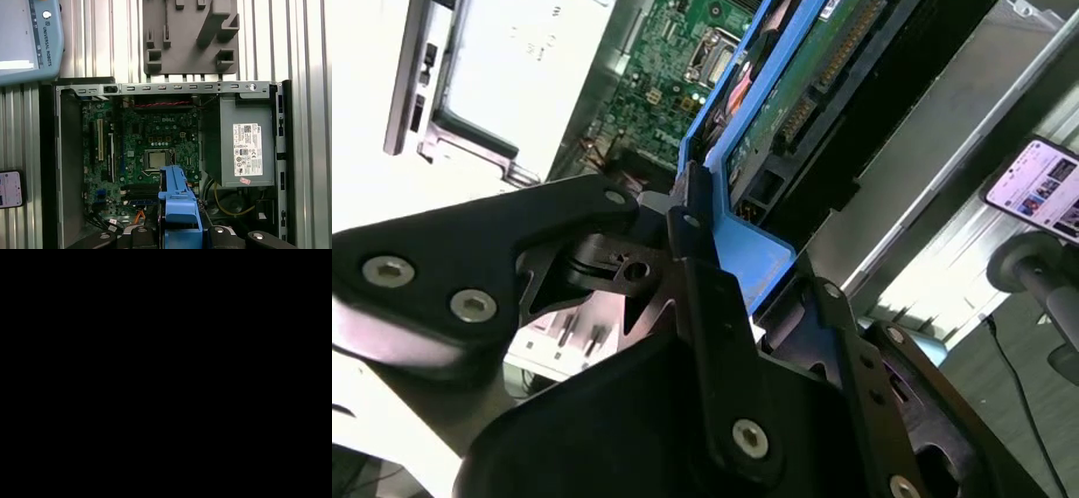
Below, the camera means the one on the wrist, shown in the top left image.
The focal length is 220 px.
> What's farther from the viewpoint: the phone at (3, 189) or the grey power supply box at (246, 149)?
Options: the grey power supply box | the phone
the phone
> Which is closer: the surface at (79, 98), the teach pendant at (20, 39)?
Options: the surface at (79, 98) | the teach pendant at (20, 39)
the surface at (79, 98)
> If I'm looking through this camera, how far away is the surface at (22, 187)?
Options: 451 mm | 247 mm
451 mm
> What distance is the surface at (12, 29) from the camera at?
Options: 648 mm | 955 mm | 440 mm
440 mm
